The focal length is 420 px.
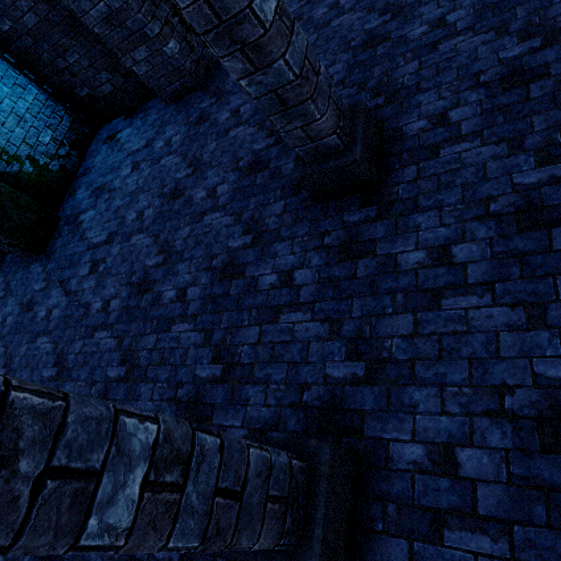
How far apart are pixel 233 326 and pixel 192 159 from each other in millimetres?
3214

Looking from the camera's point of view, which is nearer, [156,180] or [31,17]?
[156,180]

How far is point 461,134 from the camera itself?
375cm

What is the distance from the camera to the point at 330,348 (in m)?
3.55

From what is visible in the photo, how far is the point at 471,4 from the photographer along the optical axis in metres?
4.42

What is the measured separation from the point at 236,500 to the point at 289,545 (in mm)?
614

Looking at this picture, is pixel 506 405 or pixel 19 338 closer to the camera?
pixel 506 405

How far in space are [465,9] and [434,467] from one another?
461cm

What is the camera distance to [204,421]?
3.98 meters

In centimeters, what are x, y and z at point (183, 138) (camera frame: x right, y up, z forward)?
(-158, 233, 690)

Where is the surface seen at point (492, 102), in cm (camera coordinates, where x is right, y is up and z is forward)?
(192, 161, 370)

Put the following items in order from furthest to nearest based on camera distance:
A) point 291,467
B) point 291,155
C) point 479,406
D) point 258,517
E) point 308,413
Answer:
1. point 291,155
2. point 308,413
3. point 479,406
4. point 291,467
5. point 258,517

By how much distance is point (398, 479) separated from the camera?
280cm

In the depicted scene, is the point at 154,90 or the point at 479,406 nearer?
the point at 479,406

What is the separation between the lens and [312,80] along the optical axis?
3.32 metres

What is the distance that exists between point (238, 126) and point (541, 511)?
18.1 feet

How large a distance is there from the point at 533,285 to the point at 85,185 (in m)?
8.13

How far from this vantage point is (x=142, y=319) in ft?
17.3

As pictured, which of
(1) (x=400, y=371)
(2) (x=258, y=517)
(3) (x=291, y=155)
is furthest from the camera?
(3) (x=291, y=155)

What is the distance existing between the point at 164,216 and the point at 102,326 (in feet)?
5.63

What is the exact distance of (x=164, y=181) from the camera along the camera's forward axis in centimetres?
658

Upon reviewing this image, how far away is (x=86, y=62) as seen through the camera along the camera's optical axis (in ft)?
26.0

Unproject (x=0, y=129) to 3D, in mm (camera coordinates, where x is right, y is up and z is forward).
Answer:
(-5104, 2784, 7849)
